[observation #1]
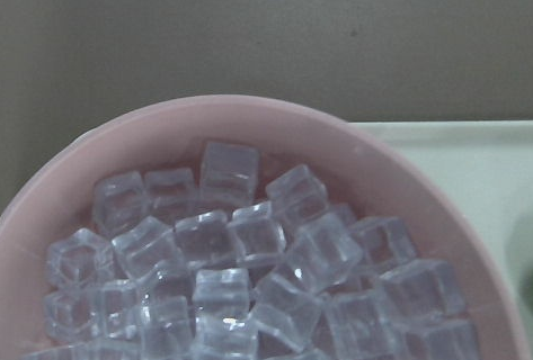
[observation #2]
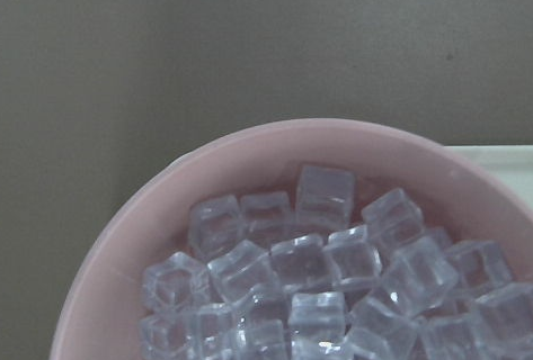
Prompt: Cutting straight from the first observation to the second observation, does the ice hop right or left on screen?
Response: right

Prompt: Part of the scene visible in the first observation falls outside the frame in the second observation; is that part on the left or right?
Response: right

